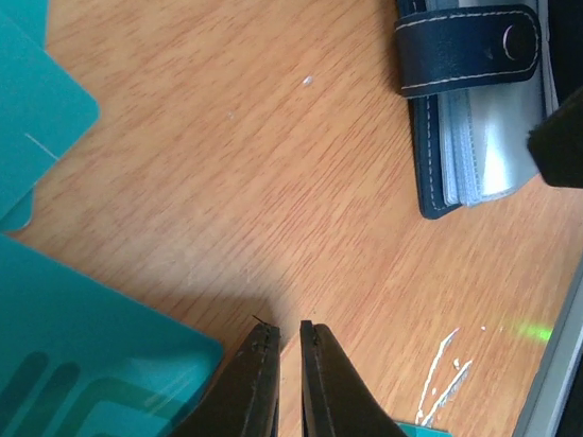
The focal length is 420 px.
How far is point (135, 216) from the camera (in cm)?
7.8
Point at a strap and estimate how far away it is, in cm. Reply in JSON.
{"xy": [464, 47], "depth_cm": 11.3}
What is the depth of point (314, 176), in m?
0.11
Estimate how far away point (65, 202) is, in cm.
7.0
